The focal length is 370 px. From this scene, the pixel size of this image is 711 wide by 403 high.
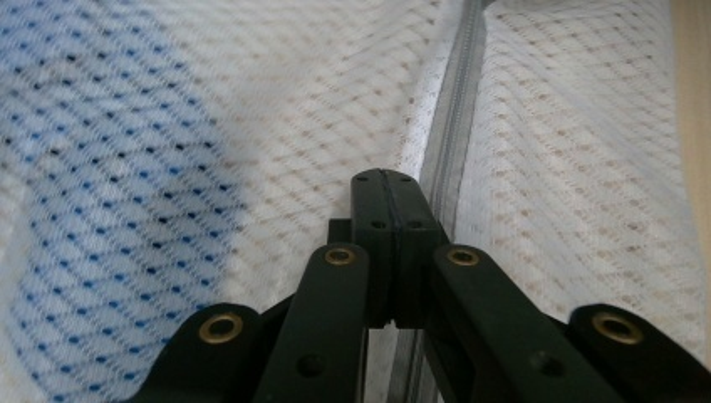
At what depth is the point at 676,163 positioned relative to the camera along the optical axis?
0.125 metres

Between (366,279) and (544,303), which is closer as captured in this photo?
(366,279)

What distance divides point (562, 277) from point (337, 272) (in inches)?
3.10

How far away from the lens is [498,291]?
0.061 metres

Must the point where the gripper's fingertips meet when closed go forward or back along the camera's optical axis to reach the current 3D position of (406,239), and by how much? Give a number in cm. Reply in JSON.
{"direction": "back", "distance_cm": 3.4}

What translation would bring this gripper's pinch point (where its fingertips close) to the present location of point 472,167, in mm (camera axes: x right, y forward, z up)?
(29, 8, 13)

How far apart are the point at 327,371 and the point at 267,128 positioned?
0.093m

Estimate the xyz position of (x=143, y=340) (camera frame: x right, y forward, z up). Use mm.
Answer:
(-55, 93, -36)

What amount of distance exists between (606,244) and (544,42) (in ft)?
0.270

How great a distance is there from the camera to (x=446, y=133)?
124mm

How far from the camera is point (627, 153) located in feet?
0.411

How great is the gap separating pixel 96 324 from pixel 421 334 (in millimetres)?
83

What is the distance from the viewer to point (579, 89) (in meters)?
0.135

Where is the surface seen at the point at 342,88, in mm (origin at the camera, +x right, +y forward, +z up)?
(-5, 130, 40)

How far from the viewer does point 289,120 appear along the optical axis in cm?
12.5

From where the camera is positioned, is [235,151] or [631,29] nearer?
[235,151]

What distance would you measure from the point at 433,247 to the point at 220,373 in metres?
0.049

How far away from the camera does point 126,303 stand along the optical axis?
0.094m

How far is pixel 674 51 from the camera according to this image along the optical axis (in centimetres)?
14.4

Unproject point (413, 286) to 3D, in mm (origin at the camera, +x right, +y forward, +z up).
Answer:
(13, 80, -18)

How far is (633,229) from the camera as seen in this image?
11.4cm

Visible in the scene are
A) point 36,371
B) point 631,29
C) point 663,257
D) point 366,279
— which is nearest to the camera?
point 366,279

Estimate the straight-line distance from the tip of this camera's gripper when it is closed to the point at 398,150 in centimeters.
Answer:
2.1

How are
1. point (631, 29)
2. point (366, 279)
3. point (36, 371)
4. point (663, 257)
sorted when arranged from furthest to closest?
point (631, 29) → point (663, 257) → point (36, 371) → point (366, 279)

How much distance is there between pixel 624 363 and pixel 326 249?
0.164 ft

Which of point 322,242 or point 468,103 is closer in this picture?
point 322,242

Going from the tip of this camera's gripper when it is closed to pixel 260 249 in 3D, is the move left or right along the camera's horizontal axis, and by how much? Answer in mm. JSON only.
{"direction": "left", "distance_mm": 38}
